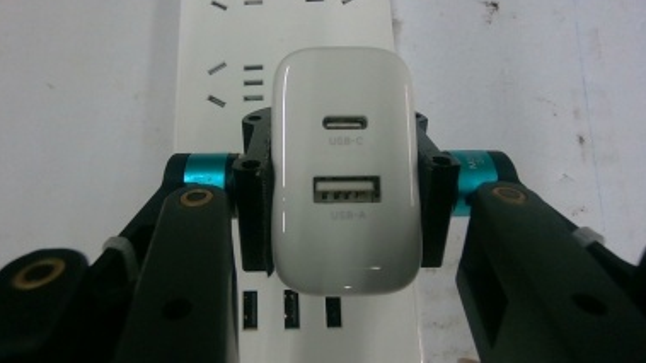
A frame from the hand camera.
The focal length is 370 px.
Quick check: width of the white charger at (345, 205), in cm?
3.3 centimeters.
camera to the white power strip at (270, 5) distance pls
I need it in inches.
6.0 inches.
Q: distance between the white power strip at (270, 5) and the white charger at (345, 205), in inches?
4.0 inches.
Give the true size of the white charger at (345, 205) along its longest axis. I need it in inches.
2.4 inches.
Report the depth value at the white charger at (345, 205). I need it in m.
0.086 meters.
